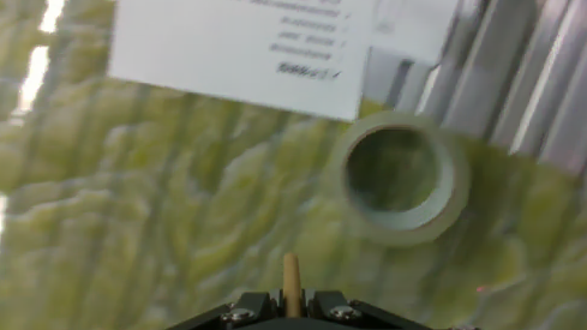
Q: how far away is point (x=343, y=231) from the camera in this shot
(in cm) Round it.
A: It's about 46 centimetres away.
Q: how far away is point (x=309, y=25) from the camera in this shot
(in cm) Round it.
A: It's about 44 centimetres away.
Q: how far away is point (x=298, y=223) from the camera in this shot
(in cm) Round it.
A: It's about 46 centimetres away.
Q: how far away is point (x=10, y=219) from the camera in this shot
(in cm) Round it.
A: It's about 49 centimetres away.
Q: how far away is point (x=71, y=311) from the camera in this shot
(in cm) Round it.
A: It's about 50 centimetres away.
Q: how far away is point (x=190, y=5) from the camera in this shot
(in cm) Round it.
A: It's about 45 centimetres away.
